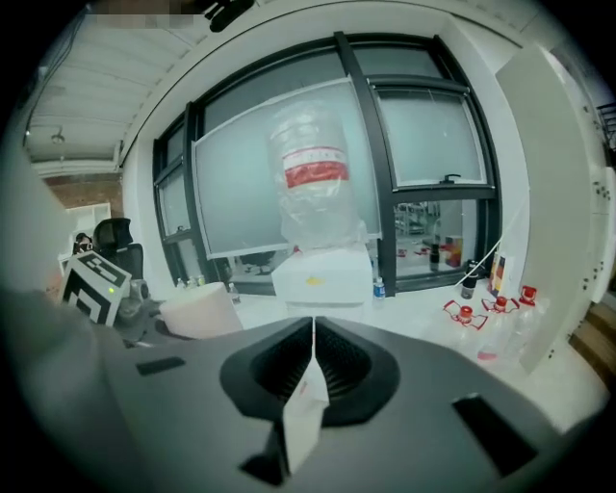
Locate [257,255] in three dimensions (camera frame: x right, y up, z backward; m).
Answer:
(-0.500, -0.080, -1.274)

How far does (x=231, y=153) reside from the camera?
1.03 metres

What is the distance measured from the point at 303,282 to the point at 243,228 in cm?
98.7

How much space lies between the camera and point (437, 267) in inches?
40.94

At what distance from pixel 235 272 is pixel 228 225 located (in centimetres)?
51.2

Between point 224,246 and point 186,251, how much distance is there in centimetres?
75.5

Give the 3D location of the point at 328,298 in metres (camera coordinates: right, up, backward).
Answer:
(0.046, -0.146, -0.394)

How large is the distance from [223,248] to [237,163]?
0.80 meters

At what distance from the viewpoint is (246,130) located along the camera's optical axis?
3.117 ft

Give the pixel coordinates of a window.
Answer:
[245,196]

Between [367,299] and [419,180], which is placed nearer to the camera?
[367,299]

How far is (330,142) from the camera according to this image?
353 mm

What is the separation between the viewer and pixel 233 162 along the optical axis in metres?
1.04

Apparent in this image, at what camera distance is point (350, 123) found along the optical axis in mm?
796

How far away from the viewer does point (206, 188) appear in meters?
1.17

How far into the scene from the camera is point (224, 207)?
1169mm

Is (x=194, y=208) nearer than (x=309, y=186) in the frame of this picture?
No
